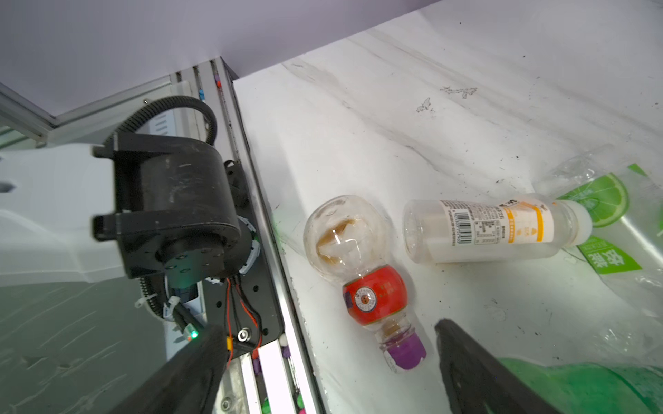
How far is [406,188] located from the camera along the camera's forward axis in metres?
0.273

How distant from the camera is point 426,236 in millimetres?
201

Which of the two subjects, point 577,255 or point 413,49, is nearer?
point 577,255

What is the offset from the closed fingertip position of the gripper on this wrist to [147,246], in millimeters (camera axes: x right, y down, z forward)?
(-96, -27, 31)

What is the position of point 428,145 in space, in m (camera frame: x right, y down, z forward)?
(0.126, -0.065, 0.292)

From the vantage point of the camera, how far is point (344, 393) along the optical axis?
20.7 cm

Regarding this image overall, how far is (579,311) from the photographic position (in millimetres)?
213

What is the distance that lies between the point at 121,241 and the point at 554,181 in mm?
388

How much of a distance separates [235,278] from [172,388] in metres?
0.184

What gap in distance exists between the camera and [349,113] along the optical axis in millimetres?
323

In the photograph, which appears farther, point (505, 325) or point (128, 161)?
point (505, 325)

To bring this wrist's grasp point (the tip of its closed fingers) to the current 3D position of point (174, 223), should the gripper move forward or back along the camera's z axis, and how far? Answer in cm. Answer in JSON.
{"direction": "forward", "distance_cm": 3.0}

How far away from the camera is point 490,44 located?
347 mm

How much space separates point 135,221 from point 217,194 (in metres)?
0.042

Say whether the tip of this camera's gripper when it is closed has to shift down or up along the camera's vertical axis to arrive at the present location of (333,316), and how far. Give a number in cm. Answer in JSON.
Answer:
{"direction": "down", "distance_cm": 5.8}

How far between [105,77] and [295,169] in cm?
33.4

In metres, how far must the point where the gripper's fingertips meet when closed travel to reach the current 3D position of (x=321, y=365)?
0.153

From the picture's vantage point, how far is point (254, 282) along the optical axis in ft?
0.799

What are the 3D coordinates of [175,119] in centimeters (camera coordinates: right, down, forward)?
(-22.0, -10.9, 33.6)

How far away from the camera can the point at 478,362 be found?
0.068m

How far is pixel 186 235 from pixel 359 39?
1.253ft

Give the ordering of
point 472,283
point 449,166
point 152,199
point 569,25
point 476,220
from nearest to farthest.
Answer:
point 152,199 < point 476,220 < point 472,283 < point 449,166 < point 569,25

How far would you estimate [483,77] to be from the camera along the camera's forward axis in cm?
32.5

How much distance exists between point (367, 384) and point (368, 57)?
39.2 cm

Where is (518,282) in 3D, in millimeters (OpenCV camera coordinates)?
(186, 75, 227)

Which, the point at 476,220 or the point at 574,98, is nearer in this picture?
the point at 476,220

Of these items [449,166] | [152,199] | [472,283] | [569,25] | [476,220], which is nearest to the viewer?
[152,199]
